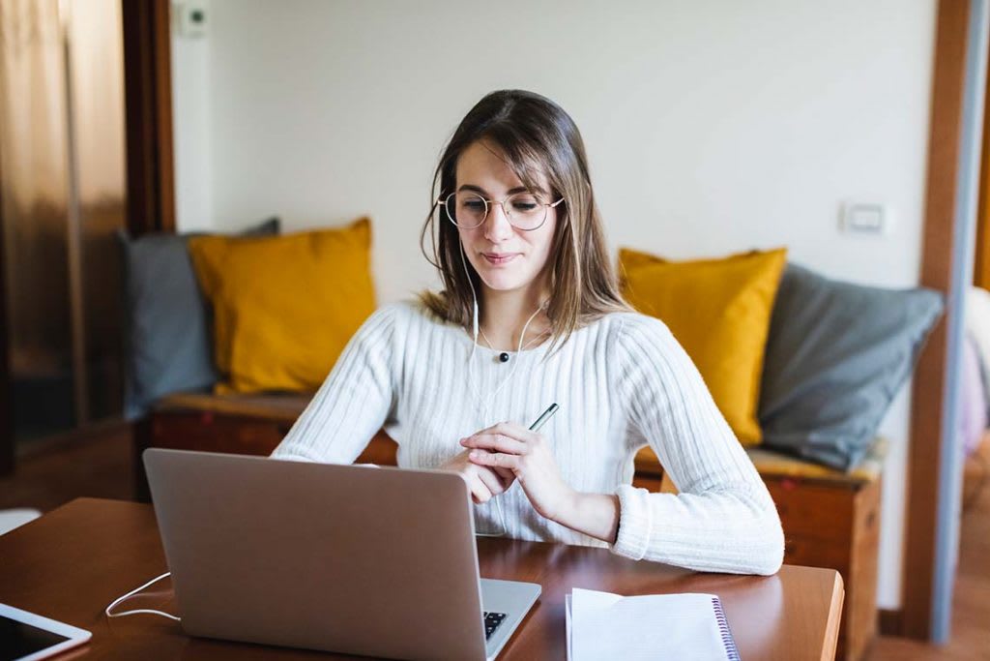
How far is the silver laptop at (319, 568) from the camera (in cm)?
103.0
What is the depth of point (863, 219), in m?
2.738
